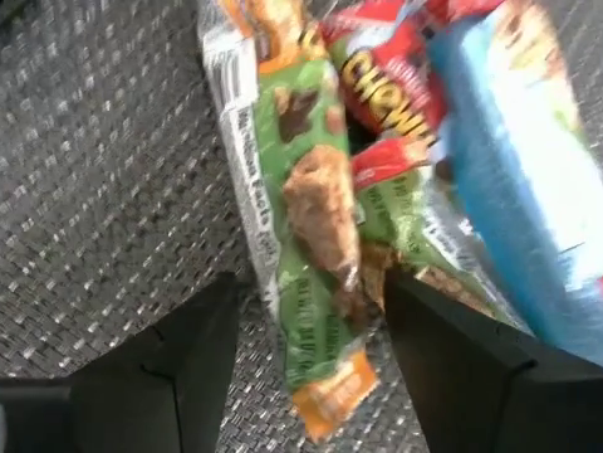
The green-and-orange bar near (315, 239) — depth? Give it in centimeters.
Approximately 9.1cm.
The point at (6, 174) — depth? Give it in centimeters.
Approximately 10.0cm.
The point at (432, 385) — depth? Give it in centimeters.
Approximately 8.3cm.
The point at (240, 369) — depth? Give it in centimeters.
Approximately 11.1cm.
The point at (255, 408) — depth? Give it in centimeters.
Approximately 11.0cm.
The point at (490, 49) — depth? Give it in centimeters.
Approximately 9.9cm.
